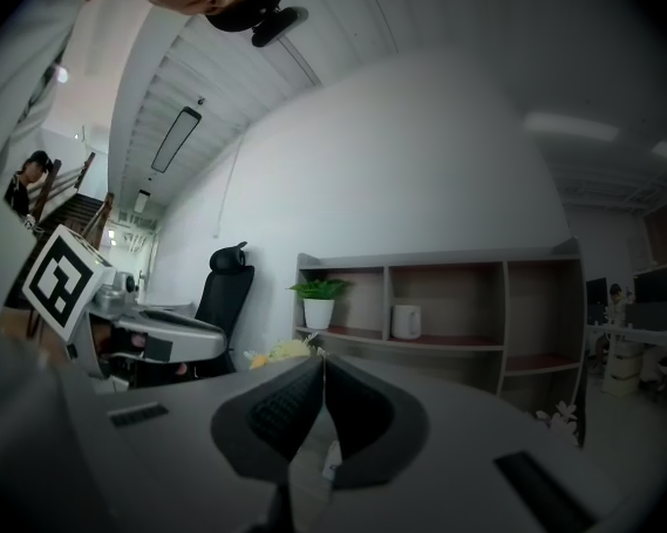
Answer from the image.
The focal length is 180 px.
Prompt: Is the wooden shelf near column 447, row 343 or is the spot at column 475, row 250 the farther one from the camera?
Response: the spot at column 475, row 250

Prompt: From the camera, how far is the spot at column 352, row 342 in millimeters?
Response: 608 mm

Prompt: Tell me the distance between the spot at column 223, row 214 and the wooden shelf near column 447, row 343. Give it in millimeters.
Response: 1572 mm

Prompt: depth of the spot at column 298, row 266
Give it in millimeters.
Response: 614 mm

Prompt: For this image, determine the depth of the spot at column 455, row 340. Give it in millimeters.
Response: 416 mm

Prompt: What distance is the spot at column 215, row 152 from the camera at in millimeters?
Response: 1821 mm

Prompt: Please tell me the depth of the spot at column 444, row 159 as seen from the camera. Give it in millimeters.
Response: 564 mm

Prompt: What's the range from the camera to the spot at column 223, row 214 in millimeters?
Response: 1245 mm

